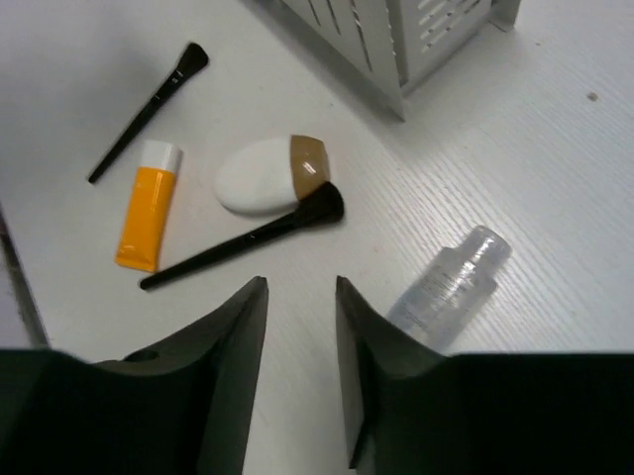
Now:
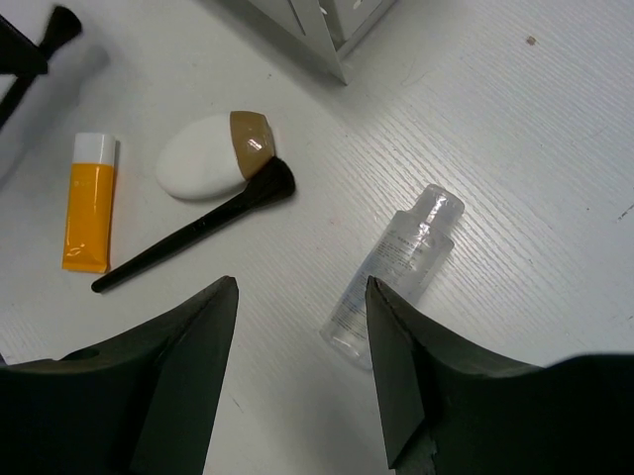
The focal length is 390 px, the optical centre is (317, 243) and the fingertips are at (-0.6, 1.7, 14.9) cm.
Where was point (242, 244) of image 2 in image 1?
[286, 261]
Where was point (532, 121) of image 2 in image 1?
[587, 174]
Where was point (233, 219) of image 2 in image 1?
[280, 235]
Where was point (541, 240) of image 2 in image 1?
[587, 294]
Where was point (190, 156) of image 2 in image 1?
[248, 173]
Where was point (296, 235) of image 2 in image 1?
[340, 258]
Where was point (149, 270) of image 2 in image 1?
[194, 275]
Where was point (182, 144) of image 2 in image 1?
[242, 161]
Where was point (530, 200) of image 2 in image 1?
[578, 252]
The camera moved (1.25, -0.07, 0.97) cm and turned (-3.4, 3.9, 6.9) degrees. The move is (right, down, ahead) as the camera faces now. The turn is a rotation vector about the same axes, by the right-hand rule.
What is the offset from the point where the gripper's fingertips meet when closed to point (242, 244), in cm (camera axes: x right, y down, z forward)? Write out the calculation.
In image 1: (286, 261)
Lens distortion: small
Without the rotation = (286, 261) rotated by (3.4, -3.9, -6.9) degrees = (260, 243)
Disparity in x = 260 - 242 = 18 px
Pixels from centre = 260 - 317 = -57 px
Depth = (focal length * move right - pixels from centre * move ahead) / disparity = (390 * 1.25 - (-57) * 0.97) / 18 = (487.5 - (-55.29)) / 18 = 542.79 / 18 = 30.2 cm
Right of the camera = (x - centre x) * depth / focal length = (242 - 317) * 30.2 / 390 = -5.8 cm
Down from the camera = (y - centre y) * depth / focal length = (244 - 243) * 30.2 / 390 = 0.1 cm
From the fingertips = (right, down, depth) - fingertips = (-5.8, 0.1, 30.2) - (-0.6, 1.7, 14.9) = (-5.2, -1.6, 15.3) cm
Would the fingertips close on that exact spot? no
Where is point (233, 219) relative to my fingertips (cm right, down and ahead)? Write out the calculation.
In image 1: (280, 235)
Lens distortion: small
Without the rotation = (280, 235) rotated by (3.4, -3.9, -6.9) degrees = (251, 218)
Disparity in x = 251 - 233 = 18 px
Pixels from centre = 251 - 317 = -66 px
Depth = (focal length * move right - pixels from centre * move ahead) / disparity = (390 * 1.25 - (-66) * 0.97) / 18 = (487.5 - (-64.02)) / 18 = 551.52 / 18 = 30.6 cm
Right of the camera = (x - centre x) * depth / focal length = (233 - 317) * 30.6 / 390 = -6.6 cm
Down from the camera = (y - centre y) * depth / focal length = (219 - 243) * 30.6 / 390 = -1.9 cm
From the fingertips = (right, down, depth) - fingertips = (-6.6, -1.9, 30.6) - (-0.6, 1.7, 14.9) = (-6.0, -3.6, 15.7) cm
Would the fingertips close on that exact spot? no
